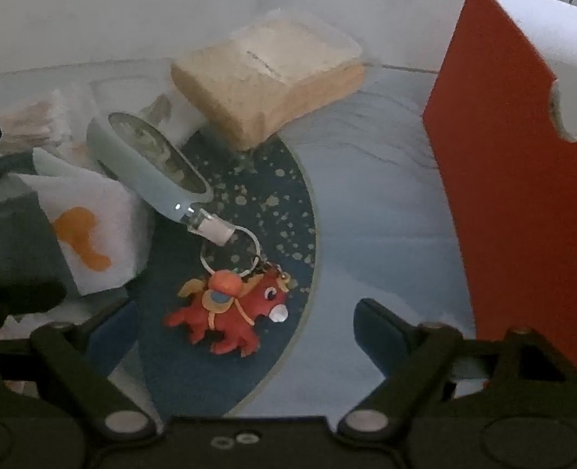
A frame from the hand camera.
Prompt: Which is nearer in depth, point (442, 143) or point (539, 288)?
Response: Point (539, 288)

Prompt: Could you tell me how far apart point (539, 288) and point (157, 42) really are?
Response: 29.0 cm

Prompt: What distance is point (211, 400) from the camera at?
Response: 15.8 cm

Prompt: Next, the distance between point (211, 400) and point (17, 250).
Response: 10.5 cm

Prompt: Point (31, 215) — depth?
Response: 14.5 cm

